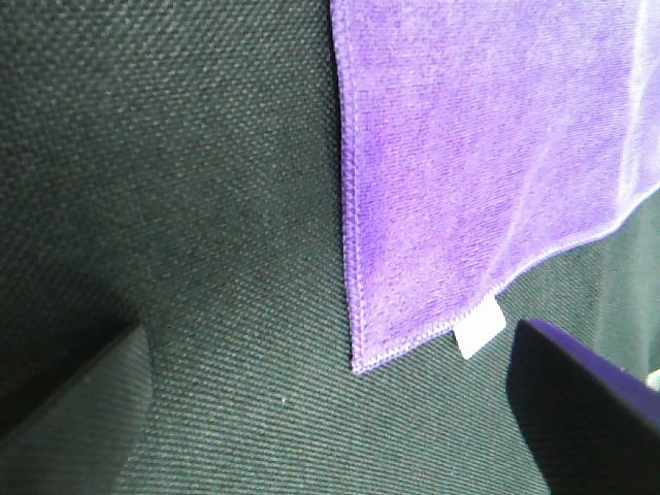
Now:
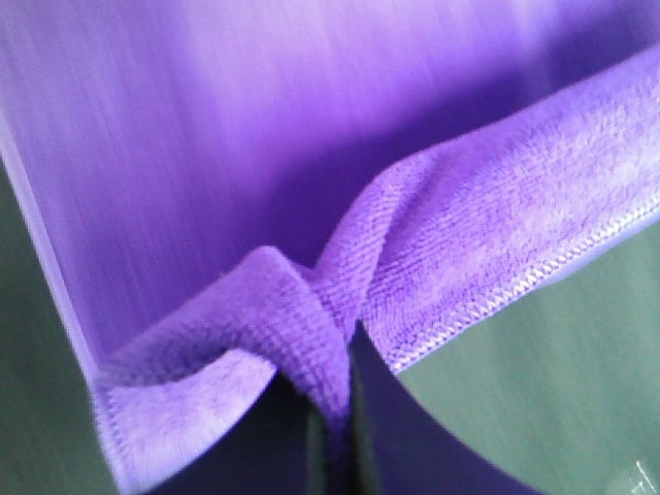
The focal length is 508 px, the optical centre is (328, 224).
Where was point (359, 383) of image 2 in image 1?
on the gripper
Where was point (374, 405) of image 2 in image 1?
on the gripper
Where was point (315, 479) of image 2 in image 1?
on the gripper
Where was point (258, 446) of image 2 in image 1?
on the gripper
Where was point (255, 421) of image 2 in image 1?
on the gripper
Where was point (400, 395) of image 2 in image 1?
on the gripper
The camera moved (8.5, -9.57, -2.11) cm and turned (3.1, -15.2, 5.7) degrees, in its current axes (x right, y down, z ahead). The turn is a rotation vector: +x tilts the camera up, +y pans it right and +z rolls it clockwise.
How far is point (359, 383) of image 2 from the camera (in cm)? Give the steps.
Same point in image 1: it moves with the camera, so can't triangulate
Depth ≈ 8.8 cm
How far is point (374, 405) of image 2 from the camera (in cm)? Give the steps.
Same point in image 1: it moves with the camera, so can't triangulate
Depth ≈ 8.1 cm
